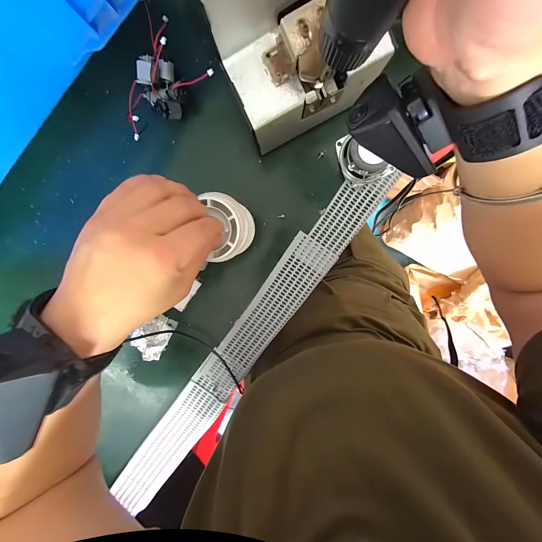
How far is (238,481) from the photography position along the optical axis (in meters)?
0.181

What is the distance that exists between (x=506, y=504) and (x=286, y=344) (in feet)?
0.828

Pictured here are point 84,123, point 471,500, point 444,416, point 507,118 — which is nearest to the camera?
point 507,118

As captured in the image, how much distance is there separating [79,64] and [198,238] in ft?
0.783

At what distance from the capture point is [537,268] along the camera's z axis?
0.580 ft

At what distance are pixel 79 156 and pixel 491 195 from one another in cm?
38.9

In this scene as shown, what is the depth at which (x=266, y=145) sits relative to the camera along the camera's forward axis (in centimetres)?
25.0

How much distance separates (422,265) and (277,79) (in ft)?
3.038

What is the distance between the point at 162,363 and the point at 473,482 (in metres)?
0.322

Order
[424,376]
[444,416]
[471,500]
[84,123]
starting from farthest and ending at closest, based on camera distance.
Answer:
[84,123] > [424,376] > [444,416] > [471,500]

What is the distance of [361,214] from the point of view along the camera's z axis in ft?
0.918

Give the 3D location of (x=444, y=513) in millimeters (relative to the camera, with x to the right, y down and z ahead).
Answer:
(91, 128, 128)

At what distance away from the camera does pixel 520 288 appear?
0.187 meters

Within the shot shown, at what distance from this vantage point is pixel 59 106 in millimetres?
250

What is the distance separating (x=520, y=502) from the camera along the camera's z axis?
118mm

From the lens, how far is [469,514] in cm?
12.4

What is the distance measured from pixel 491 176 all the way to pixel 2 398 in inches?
10.70

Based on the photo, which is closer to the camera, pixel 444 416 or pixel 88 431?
pixel 444 416

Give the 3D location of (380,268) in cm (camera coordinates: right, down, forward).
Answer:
(19.6, -0.4, 43.3)

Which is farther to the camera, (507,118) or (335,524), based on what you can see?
(335,524)

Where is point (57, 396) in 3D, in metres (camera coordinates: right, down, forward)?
(-0.114, 0.067, 0.130)

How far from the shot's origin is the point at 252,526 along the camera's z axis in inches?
6.09
